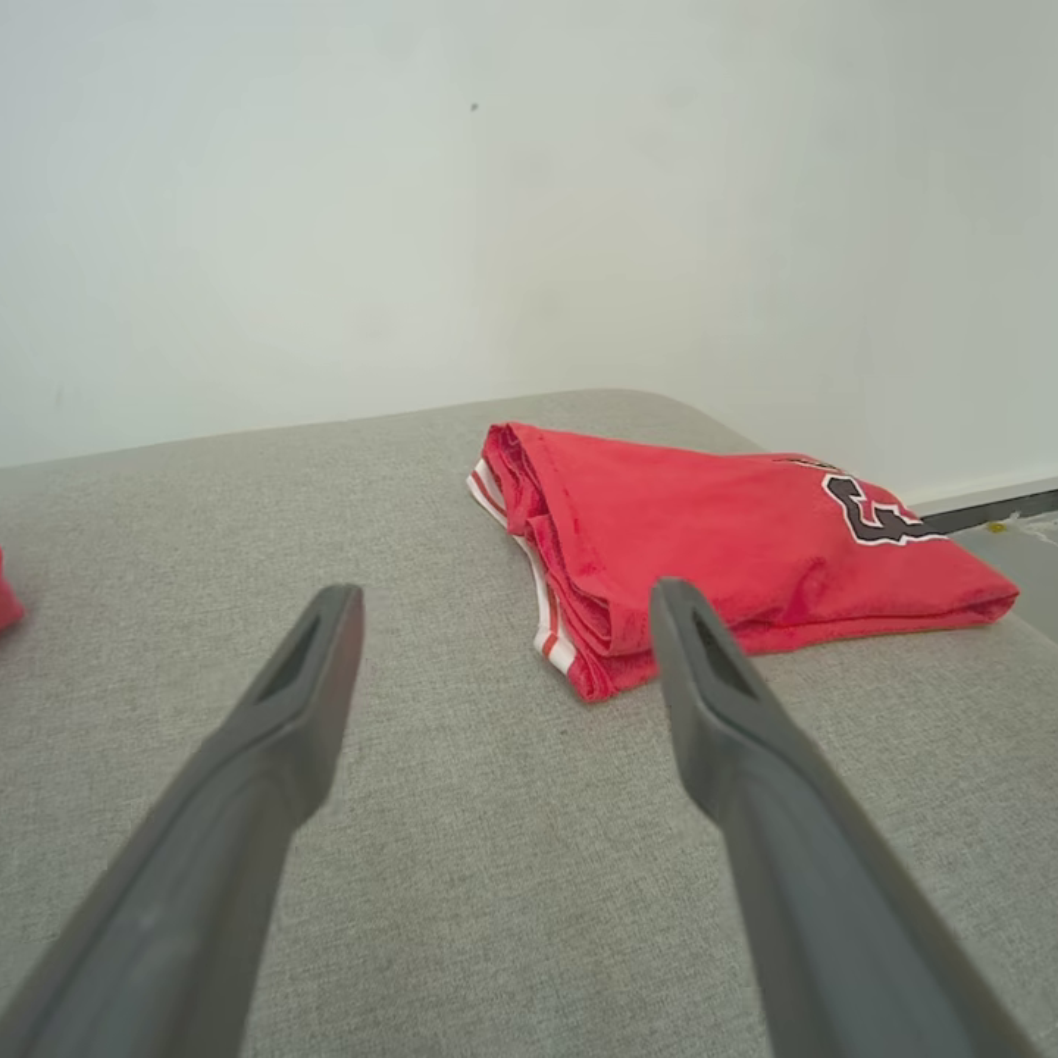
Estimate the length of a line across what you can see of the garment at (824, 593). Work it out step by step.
True size ~ 21.1 cm
Opposite edges: (529, 559), (1002, 614)
Size in the image = sqrt((1002 - 529)**2 + (614 - 559)**2) = 476 px
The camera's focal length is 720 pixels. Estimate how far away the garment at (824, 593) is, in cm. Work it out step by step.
Distance from the camera = focal length * true size / size in the image = 720 * 21.1 / 476 = 31.9 cm
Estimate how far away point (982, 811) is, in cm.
23.5
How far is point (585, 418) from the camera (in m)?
0.51
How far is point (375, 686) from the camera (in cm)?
26.9
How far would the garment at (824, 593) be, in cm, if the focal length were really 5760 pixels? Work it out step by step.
Distance from the camera = focal length * true size / size in the image = 5760 * 21.1 / 476 = 255.3 cm
